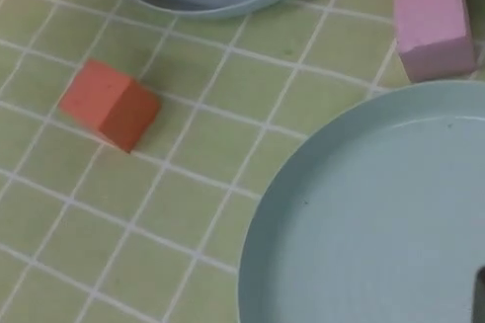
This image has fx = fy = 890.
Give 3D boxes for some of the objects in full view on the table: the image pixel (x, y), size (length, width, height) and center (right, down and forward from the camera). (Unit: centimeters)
1. orange cube: [108, 102], [3.7, 3.7, 3.5], [-7.5, -3.0, 51.2] cm

